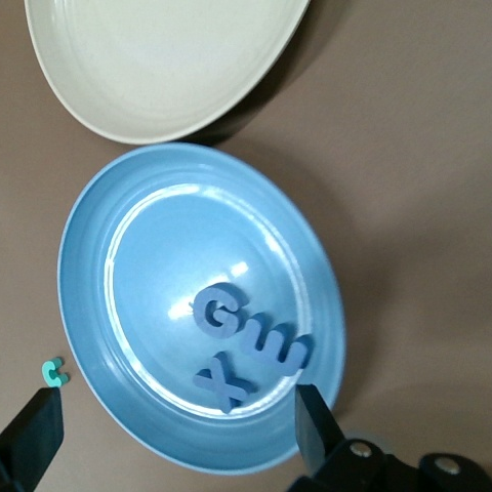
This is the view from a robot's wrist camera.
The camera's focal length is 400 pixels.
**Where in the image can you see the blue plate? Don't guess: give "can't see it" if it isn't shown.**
133,338

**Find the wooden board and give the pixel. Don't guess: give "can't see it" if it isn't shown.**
can't see it

